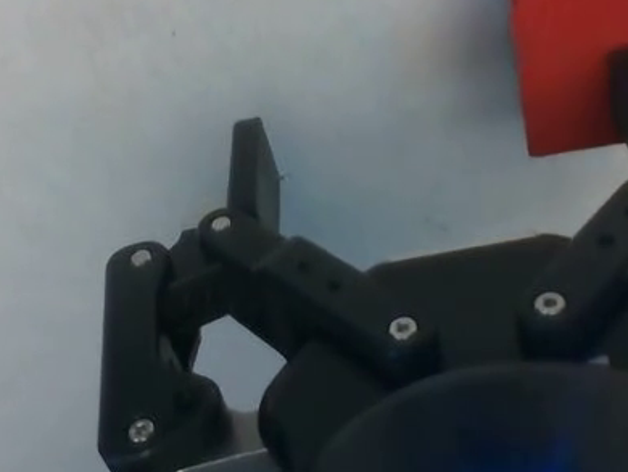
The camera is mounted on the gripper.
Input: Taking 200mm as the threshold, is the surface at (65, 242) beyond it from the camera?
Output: yes
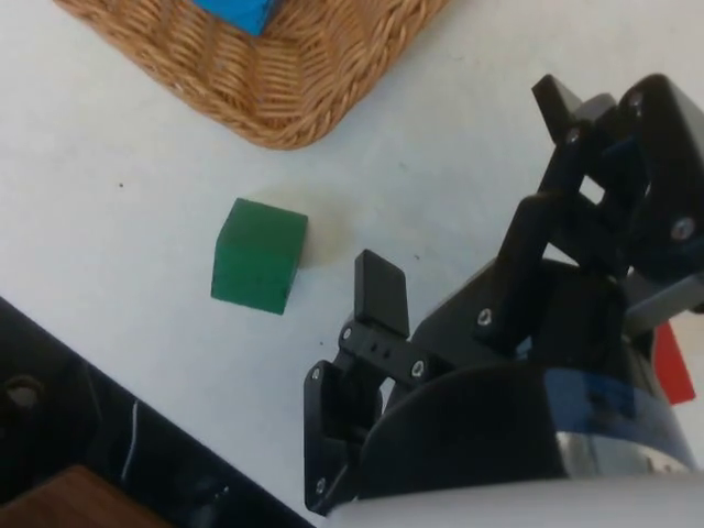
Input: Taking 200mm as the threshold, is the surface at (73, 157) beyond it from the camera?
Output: yes
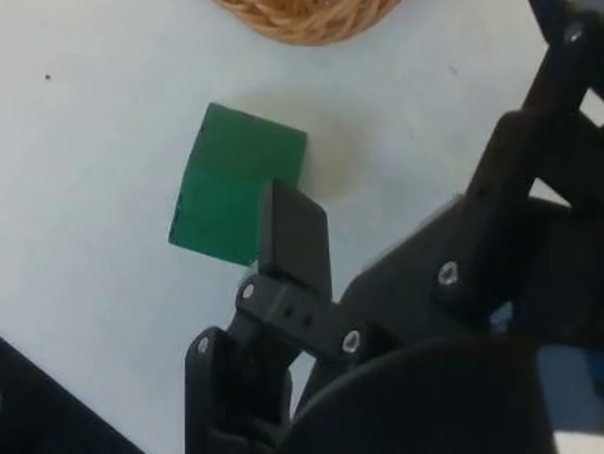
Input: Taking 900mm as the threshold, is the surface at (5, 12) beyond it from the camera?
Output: no
